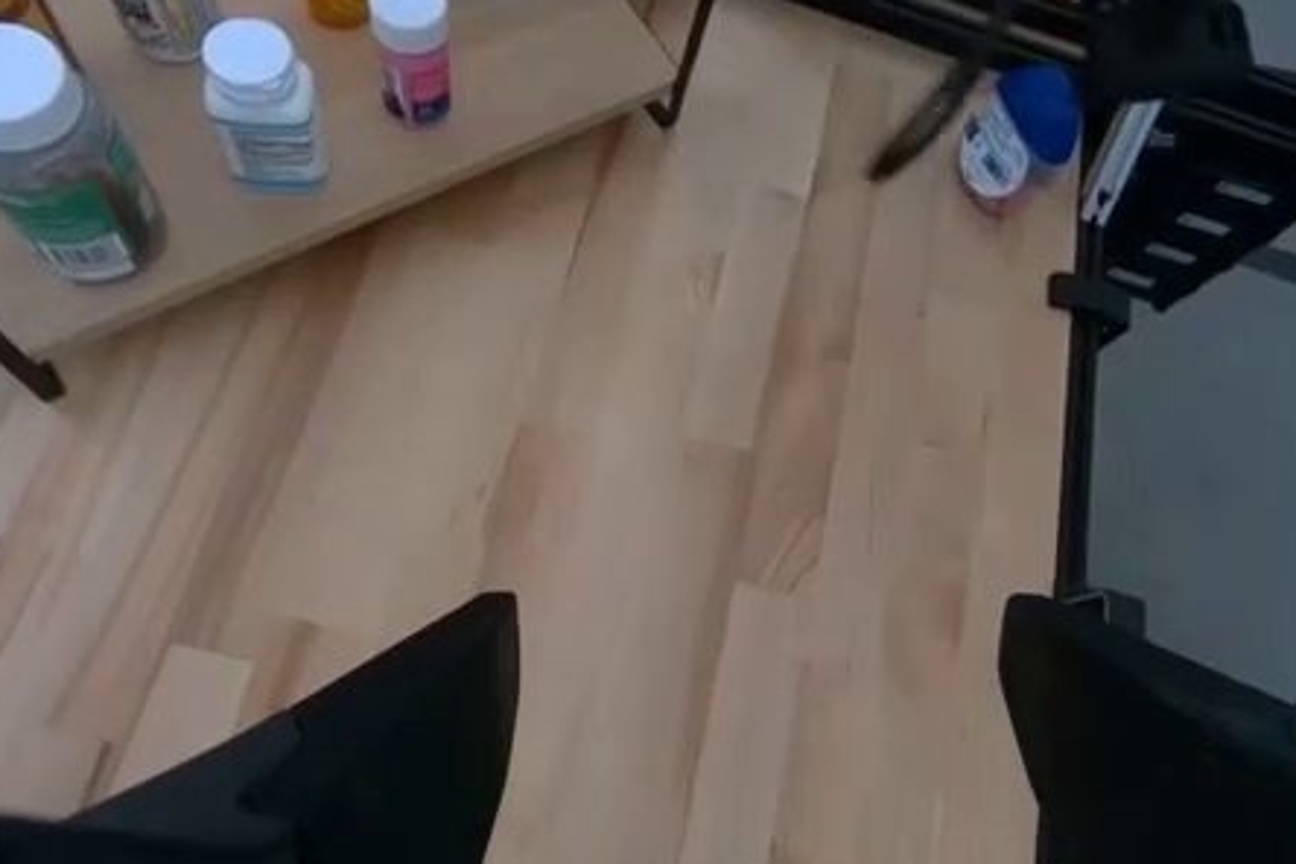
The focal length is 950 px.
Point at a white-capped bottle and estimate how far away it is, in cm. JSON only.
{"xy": [258, 83], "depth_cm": 43.5}
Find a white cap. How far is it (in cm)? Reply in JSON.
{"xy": [4, 91], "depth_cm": 37.2}
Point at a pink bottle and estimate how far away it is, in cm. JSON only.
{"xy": [407, 1], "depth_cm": 47.1}
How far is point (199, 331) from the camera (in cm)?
52.0
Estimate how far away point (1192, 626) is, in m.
1.57
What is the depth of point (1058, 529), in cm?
59.5
